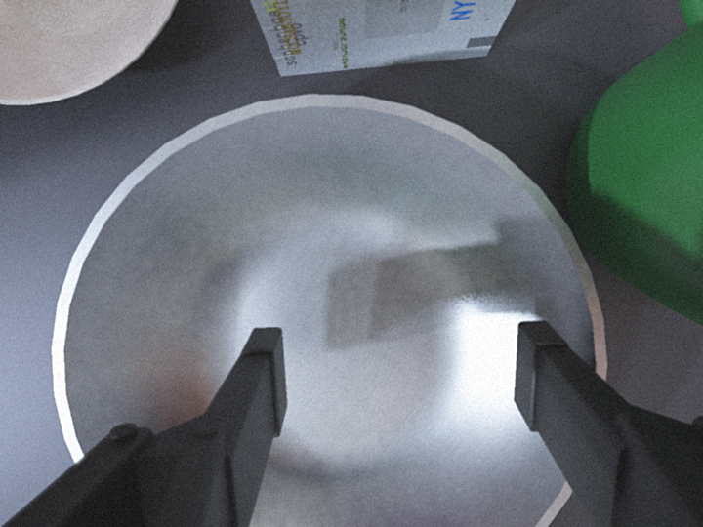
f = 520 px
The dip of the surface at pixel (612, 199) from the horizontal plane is 85 degrees.
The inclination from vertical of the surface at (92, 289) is 29 degrees.
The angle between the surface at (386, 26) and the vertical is 11 degrees.
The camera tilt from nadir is 8 degrees.
